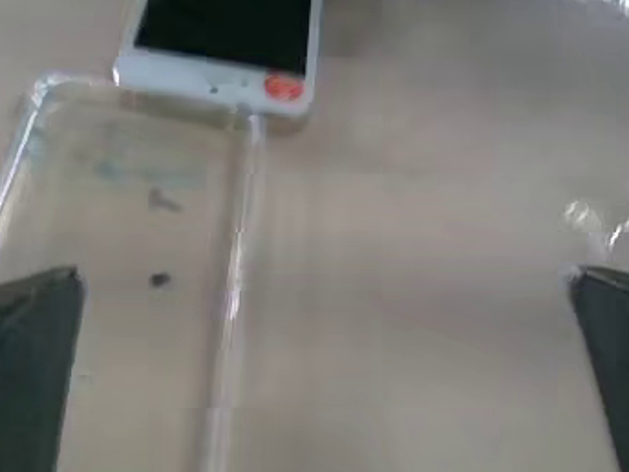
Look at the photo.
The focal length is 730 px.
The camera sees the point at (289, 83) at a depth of 21.1 cm.
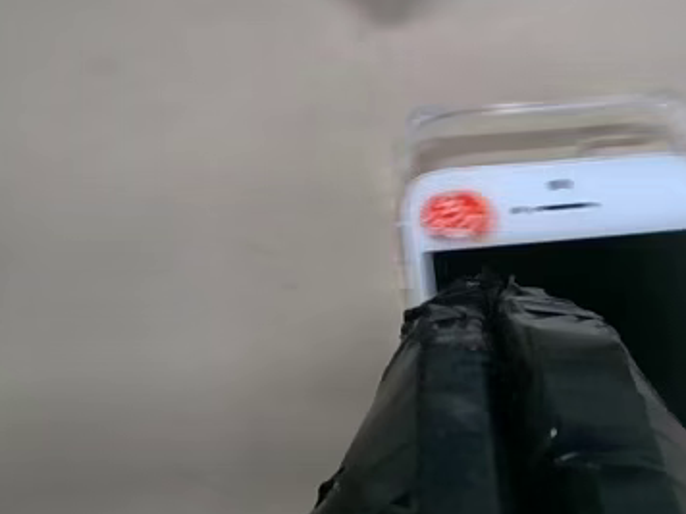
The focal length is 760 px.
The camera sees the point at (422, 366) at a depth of 7.2 cm.
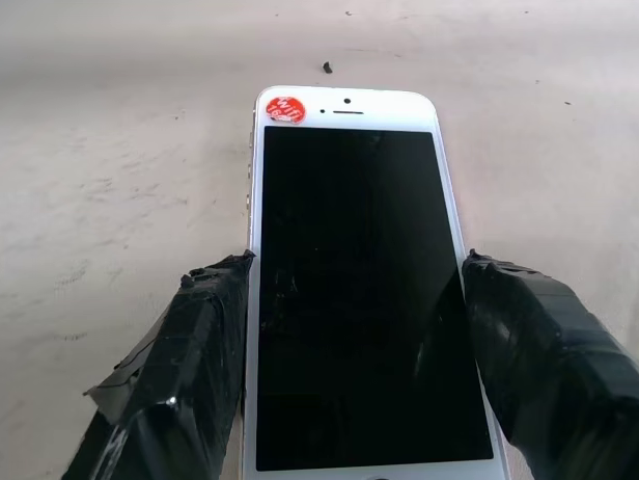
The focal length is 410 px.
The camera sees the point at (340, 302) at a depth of 9.1 cm.
